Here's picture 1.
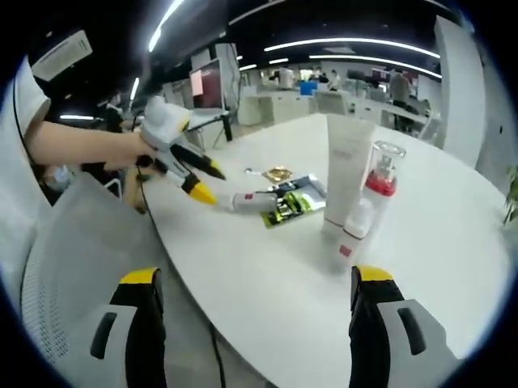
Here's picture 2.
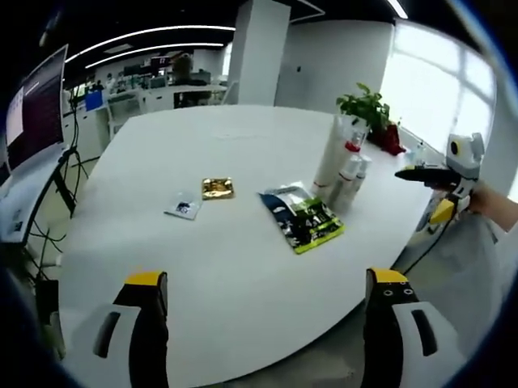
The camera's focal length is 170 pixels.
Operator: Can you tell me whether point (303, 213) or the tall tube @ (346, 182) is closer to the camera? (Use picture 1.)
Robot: The tall tube @ (346, 182)
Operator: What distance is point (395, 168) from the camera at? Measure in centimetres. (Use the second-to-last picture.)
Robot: 13.9 cm
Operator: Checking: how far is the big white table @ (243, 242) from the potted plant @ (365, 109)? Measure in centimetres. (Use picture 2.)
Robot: 100.3 cm
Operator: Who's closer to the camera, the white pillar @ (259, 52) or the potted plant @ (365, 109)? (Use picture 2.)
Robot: The potted plant
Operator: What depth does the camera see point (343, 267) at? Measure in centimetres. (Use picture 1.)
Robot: 19.5 cm
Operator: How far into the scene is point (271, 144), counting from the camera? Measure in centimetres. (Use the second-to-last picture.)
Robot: 62.9 cm
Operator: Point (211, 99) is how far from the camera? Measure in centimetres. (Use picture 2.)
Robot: 271.6 cm
